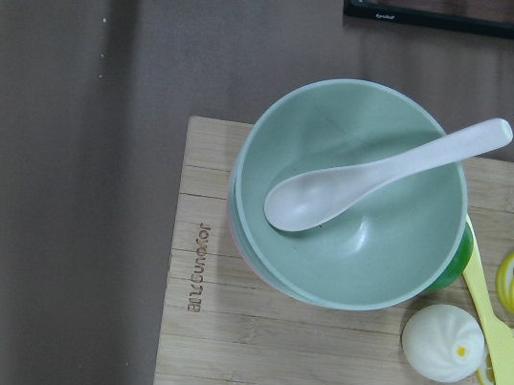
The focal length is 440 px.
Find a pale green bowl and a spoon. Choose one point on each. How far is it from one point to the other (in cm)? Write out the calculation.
Pale green bowl: pixel (376, 255), depth ~ 29.4 cm
Spoon: pixel (304, 201), depth ~ 29.5 cm
Difference across the image ~ 6.0 cm
Depth difference = 29.5 - 29.4 = 0.1 cm
Straight-line distance = sqrt(difference across the image**2 + depth difference**2) = sqrt(6.0**2 + 0.1**2) = 6.0 cm
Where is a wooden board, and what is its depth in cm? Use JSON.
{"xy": [251, 355], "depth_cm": 35.4}
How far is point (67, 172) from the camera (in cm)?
35.9
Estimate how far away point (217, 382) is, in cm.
35.3
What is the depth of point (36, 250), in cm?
35.5
